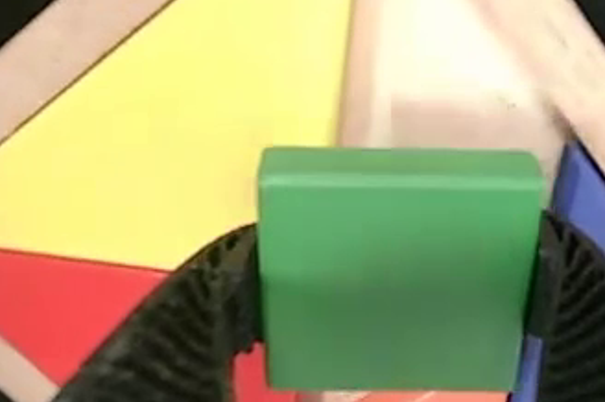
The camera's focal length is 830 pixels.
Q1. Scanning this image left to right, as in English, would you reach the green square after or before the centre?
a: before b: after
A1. b

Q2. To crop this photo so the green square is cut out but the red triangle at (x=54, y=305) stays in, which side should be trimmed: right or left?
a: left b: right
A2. b

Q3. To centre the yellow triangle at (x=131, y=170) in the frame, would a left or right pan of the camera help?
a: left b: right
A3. a

